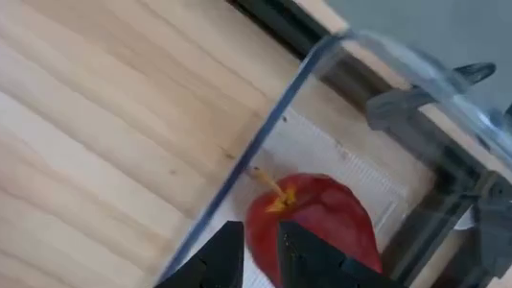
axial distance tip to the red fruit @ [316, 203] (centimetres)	5.4
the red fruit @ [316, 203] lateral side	right
